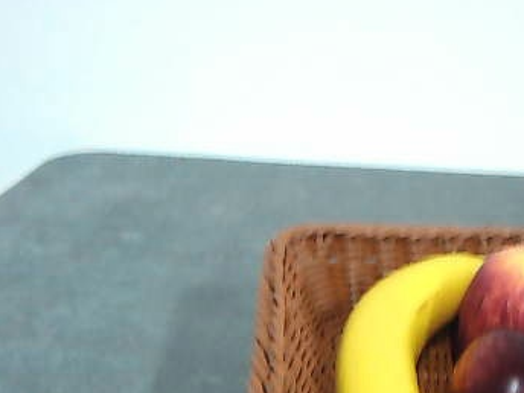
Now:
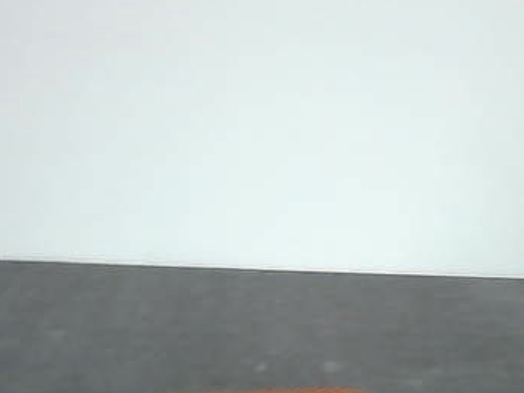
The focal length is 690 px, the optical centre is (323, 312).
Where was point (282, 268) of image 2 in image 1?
[449, 169]
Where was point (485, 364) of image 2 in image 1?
out of view
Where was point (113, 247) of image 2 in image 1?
[272, 141]
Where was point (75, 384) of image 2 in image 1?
[236, 247]
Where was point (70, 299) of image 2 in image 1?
[230, 185]
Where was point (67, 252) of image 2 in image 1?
[227, 146]
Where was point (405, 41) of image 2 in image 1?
out of view
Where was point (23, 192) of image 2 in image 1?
[187, 78]
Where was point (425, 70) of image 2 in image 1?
out of view
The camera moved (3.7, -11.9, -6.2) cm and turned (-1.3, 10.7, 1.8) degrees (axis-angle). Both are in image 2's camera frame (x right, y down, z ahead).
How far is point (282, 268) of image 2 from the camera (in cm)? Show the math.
Same point in image 1: (449, 169)
Lens distortion: small
With the camera's turn undone = (449, 169) rotated by (1.3, -10.7, -1.8) degrees = (314, 153)
Disparity in y = 153 - 268 = -115 px
Pixels from centre = 153 - 312 = -159 px
Depth = (focal length × move down - pixels from centre × move ahead) / disparity = (690 × (-11.9) - (-159) × (-6.2)) / (-115) = (-8211 - 985.8) / (-115) = -9196.8 / (-115) = 80.0 cm
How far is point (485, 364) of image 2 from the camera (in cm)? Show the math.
Same point in image 1: out of view, so can't triangulate
Estimated depth ≈ 68.0 cm
